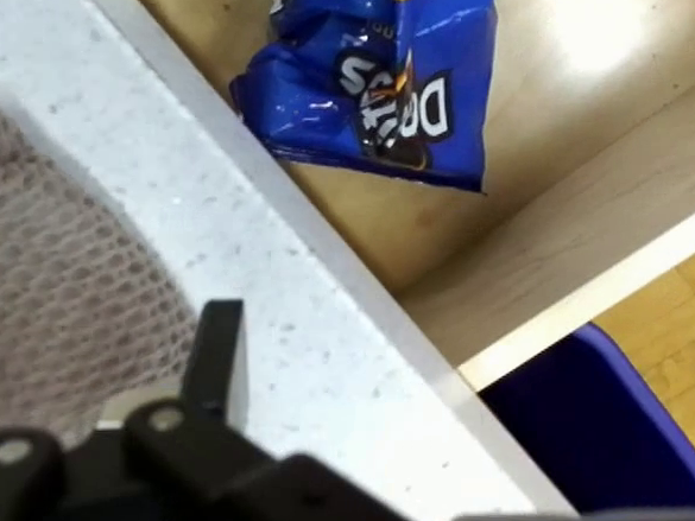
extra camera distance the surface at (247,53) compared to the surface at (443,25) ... 79 mm
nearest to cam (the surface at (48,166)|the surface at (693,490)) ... the surface at (48,166)
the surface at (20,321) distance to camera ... 198 mm
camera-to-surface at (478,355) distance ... 297 mm
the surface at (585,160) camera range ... 369 mm
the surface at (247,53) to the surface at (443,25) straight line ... 107 mm
